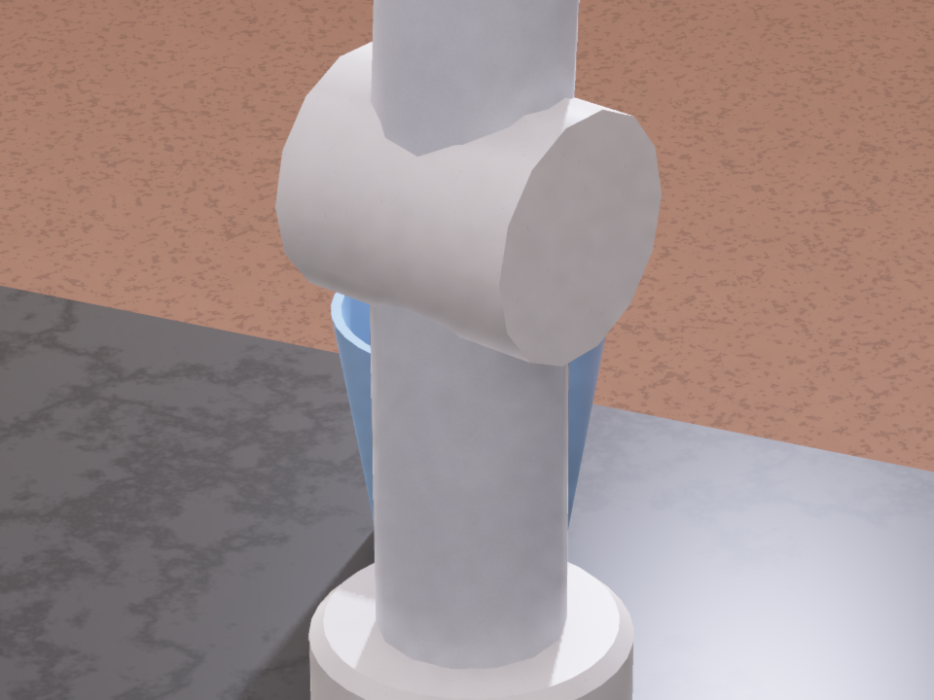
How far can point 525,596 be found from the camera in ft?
3.35

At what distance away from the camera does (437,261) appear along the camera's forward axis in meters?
0.96

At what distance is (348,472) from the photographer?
47.07 inches

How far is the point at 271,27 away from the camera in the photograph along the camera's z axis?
148.99 inches

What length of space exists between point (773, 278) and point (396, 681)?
2283 millimetres

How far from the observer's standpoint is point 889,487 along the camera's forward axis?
3.888ft

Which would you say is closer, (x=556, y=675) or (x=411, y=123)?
(x=411, y=123)

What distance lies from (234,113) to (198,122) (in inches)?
1.51

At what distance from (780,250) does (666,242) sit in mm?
100

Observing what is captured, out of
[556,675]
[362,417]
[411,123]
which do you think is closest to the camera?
[411,123]

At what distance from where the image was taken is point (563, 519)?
1030 mm

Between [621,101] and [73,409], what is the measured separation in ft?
7.92

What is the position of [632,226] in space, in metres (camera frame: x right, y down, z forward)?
(0.043, -0.032, 0.989)

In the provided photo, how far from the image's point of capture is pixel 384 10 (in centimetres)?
95.8

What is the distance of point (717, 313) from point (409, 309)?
2.25 metres

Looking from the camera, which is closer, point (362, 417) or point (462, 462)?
point (462, 462)

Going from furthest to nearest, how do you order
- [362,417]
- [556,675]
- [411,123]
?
[362,417], [556,675], [411,123]

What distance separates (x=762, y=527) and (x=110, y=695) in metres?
0.21

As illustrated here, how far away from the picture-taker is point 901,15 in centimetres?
380.5

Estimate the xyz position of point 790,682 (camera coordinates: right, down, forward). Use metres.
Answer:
(0.092, 0.095, 1.086)

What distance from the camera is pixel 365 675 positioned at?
40.36 inches

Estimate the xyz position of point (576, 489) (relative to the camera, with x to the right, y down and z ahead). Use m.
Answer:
(0.034, 0.043, 1.185)
